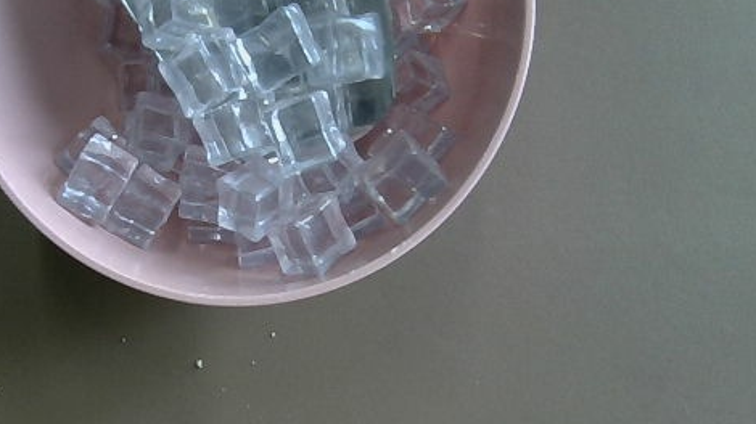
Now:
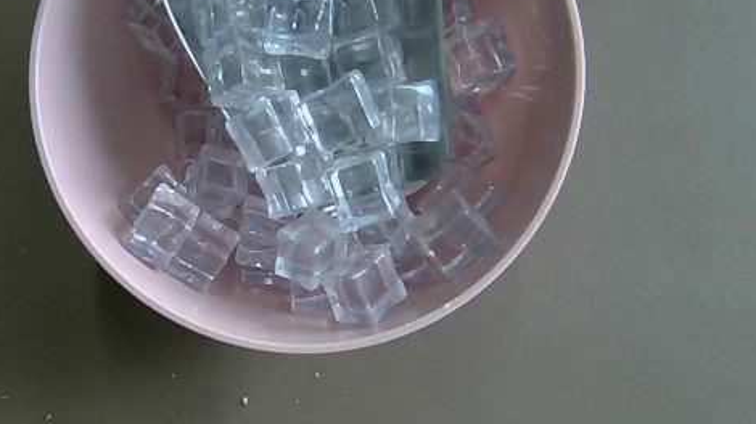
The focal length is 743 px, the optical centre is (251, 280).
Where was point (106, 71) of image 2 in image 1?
[36, 17]
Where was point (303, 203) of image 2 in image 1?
[241, 147]
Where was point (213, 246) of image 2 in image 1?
[154, 200]
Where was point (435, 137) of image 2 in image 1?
[379, 74]
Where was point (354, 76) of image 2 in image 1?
[291, 9]
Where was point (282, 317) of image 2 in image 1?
[229, 272]
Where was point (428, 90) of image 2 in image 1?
[371, 24]
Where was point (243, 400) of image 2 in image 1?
[198, 363]
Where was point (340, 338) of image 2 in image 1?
[285, 289]
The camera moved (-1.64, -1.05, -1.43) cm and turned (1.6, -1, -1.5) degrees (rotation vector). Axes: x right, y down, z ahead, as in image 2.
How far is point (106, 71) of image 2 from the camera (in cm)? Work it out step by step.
Match in image 1: (36, 17)
Lens distortion: small
With the camera's turn undone = (36, 17) rotated by (-1.6, 1, 1.5) degrees = (59, 36)
Disparity in x = 59 - 106 = -47 px
Pixels from centre = 59 - 251 = -192 px
Depth = (focal length * move right - pixels from centre * move ahead) / disparity = (743 * (-1.64) - (-192) * (-1.43)) / (-47) = (-1218.52 - 274.56) / (-47) = -1493.08 / (-47) = 31.8 cm
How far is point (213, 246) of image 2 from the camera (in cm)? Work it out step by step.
Match in image 1: (154, 200)
Lens distortion: small
With the camera's turn undone = (154, 200) rotated by (-1.6, 1, 1.5) degrees = (169, 219)
Disparity in x = 169 - 213 = -44 px
Pixels from centre = 169 - 251 = -82 px
Depth = (focal length * move right - pixels from centre * move ahead) / disparity = (743 * (-1.64) - (-82) * (-1.43)) / (-44) = (-1218.52 - 117.26) / (-44) = -1335.78 / (-44) = 30.4 cm
